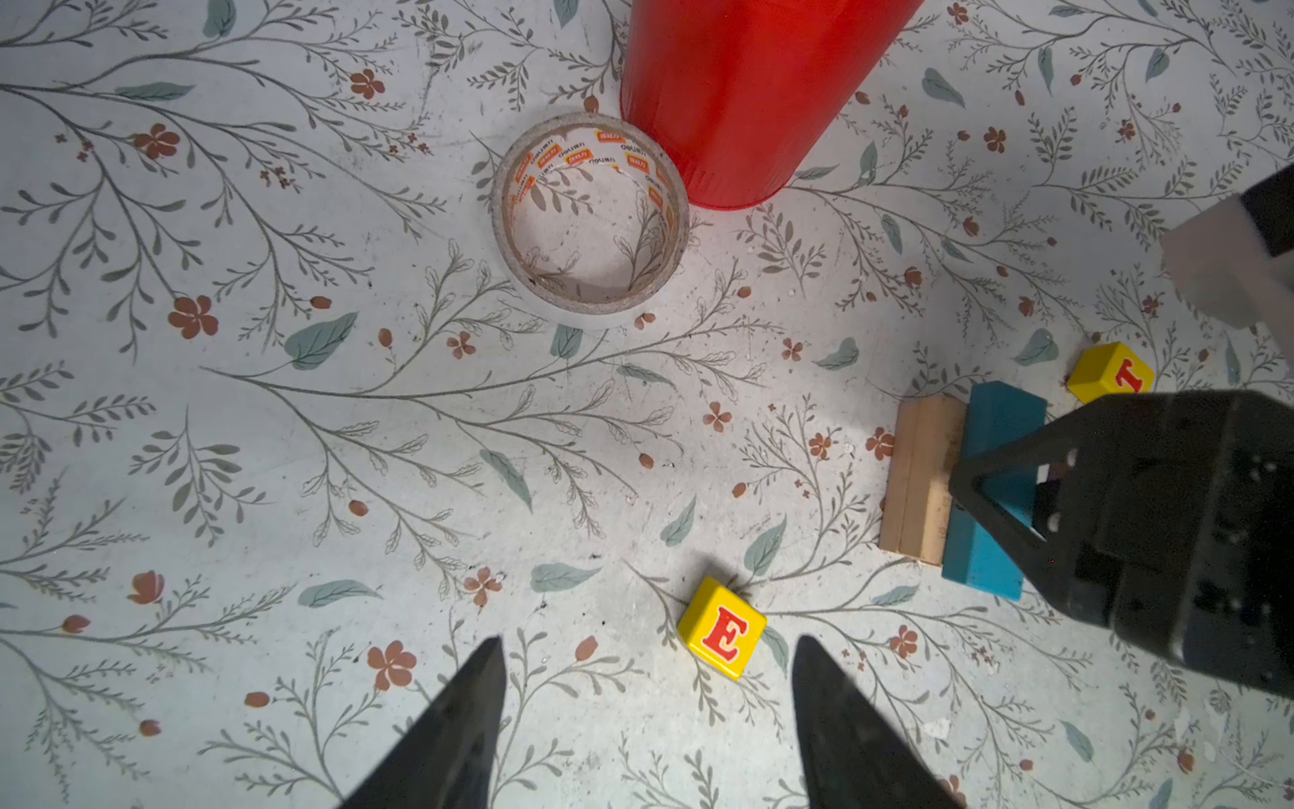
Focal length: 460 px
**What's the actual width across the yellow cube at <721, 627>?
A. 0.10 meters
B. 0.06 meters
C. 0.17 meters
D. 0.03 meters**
D

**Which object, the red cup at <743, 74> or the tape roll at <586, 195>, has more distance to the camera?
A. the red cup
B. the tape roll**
B

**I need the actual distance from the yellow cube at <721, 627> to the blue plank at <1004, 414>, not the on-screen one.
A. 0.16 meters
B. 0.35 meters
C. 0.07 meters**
A

